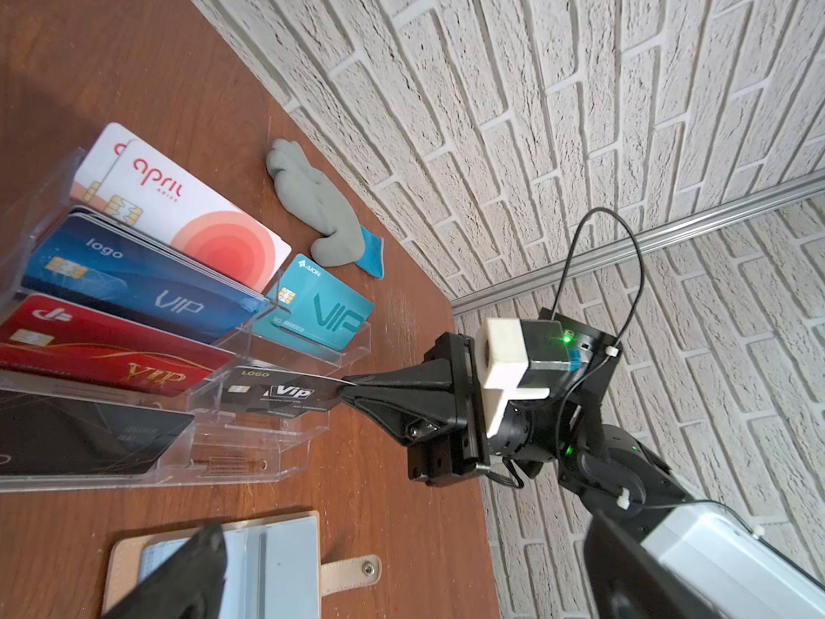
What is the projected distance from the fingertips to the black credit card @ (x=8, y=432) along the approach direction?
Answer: 5.4 cm.
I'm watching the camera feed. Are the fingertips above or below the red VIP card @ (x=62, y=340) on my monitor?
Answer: Below.
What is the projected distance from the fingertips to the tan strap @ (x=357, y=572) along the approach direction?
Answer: 13.7 cm.
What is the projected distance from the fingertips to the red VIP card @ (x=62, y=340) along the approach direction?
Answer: 7.5 cm.
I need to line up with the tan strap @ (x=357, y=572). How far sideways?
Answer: 4.2 cm left.
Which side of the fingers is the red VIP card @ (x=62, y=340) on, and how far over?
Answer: 14.4 cm left.
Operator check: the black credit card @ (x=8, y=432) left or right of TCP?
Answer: Left.
